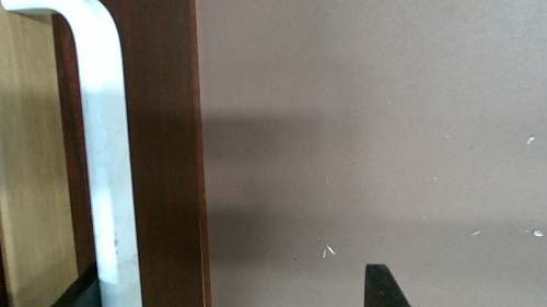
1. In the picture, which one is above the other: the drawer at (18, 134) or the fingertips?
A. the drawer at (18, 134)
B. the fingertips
A
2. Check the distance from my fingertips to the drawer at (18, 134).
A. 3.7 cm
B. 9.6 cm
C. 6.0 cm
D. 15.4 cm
B
